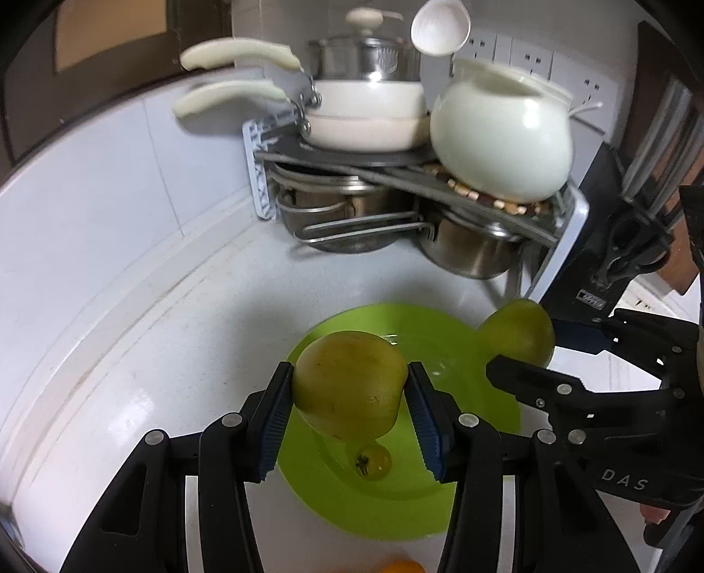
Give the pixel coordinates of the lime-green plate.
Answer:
(449, 352)

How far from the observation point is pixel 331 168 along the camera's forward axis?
0.276m

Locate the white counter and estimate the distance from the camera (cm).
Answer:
[128,352], 24.2 cm

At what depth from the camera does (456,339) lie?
0.254 metres

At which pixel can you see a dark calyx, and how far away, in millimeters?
(363,462), 165 millimeters

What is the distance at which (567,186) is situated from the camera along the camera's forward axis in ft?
0.636

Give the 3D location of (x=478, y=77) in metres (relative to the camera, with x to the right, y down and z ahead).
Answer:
(0.104, -0.173, 0.160)

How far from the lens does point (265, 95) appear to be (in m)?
0.242

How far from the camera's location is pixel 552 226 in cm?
21.2

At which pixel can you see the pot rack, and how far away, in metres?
[455,198], 0.235 metres

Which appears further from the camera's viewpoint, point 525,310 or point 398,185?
point 398,185

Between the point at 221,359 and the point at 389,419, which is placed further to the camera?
the point at 221,359

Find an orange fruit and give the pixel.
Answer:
(402,567)

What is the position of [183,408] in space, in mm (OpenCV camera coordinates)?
(-162, 115, 209)

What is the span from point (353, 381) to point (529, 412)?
23.2 centimetres

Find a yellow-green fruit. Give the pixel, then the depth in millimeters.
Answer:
(350,388), 91 millimeters

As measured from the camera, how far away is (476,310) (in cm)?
30.1

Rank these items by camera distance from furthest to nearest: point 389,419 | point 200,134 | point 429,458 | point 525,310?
point 200,134 → point 525,310 → point 389,419 → point 429,458

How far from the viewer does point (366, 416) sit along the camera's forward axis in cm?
8.9

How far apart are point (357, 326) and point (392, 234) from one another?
15.7 cm

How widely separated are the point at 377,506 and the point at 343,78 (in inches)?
15.53

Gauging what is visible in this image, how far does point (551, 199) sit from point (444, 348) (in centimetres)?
21.3

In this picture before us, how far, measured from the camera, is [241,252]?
36.5cm
